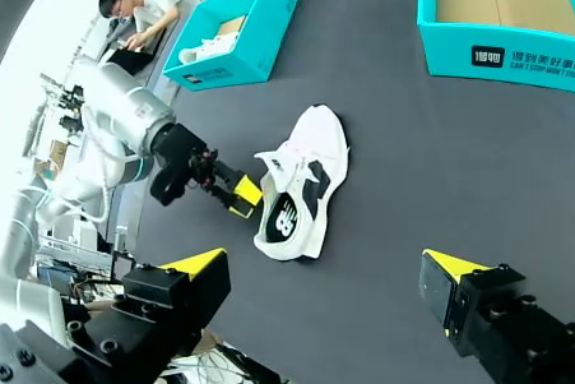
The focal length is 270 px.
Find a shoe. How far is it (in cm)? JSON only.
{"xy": [300, 181], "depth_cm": 42.2}
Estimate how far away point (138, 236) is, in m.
0.78
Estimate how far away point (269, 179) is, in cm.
45.7
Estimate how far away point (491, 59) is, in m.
0.36
